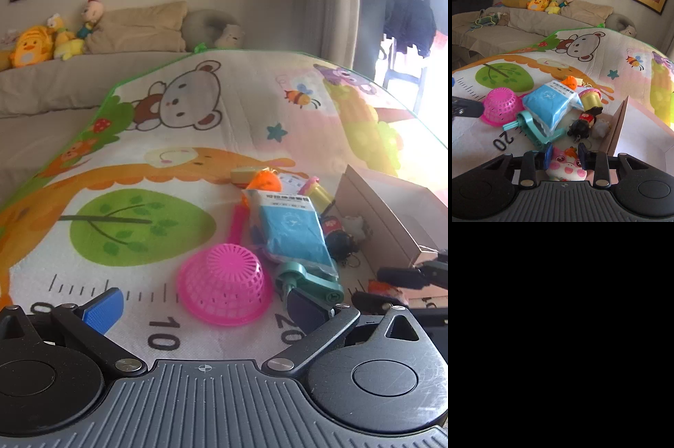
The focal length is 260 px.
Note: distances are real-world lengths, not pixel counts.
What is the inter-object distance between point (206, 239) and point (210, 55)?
57.9cm

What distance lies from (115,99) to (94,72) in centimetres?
50.6

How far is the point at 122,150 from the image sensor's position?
18.25 inches

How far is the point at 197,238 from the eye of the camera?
0.880 feet

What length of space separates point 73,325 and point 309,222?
0.221m

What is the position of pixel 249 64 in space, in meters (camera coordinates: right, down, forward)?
(0.072, -0.409, 0.571)

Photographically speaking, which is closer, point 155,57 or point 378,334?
point 378,334

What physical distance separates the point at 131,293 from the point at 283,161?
411 mm

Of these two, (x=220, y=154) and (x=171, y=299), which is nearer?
(x=171, y=299)

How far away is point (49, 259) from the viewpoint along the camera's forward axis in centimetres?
20.5

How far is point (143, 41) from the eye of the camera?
2.994 feet

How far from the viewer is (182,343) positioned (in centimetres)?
16.9

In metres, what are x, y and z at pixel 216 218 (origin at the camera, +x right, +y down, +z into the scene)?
(-0.009, -0.006, 0.301)

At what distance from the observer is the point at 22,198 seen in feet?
1.152

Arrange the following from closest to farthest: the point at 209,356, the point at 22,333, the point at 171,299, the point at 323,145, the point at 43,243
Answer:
the point at 22,333, the point at 209,356, the point at 171,299, the point at 43,243, the point at 323,145

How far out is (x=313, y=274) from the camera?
217 mm

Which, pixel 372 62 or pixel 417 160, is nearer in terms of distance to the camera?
pixel 417 160

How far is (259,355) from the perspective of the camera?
171 mm

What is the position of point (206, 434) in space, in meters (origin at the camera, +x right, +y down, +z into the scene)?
(-0.003, 0.041, 0.038)

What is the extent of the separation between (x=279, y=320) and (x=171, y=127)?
1.771 ft

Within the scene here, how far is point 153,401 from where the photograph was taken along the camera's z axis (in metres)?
0.046

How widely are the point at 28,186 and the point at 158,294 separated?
442 mm

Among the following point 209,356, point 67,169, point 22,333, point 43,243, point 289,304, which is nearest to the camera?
point 22,333
